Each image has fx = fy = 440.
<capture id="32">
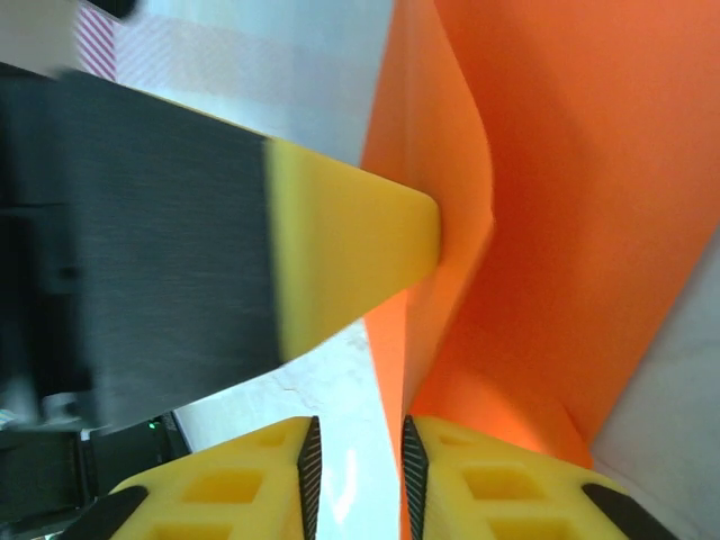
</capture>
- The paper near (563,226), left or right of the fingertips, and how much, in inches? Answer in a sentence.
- The lateral shift required before the jaws line up with the paper near (563,226) is 1.6in right.
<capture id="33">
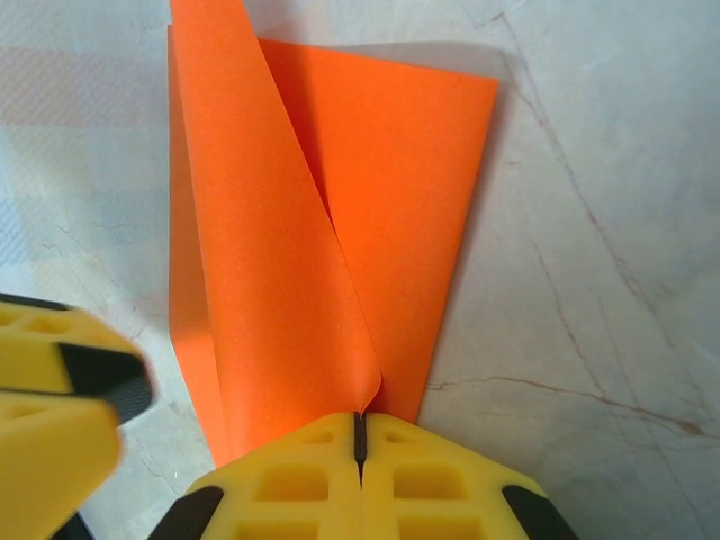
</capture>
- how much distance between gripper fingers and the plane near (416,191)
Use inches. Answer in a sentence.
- The straight-line distance between the gripper tips and the plane near (416,191) is 2.1in.
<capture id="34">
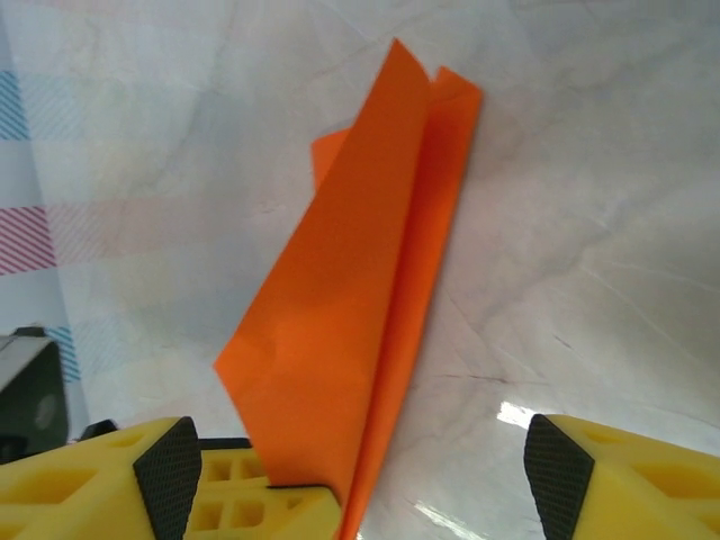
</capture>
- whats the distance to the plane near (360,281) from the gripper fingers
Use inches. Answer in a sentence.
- Measured at the fingertips, my distance to the plane near (360,281) is 1.8in.
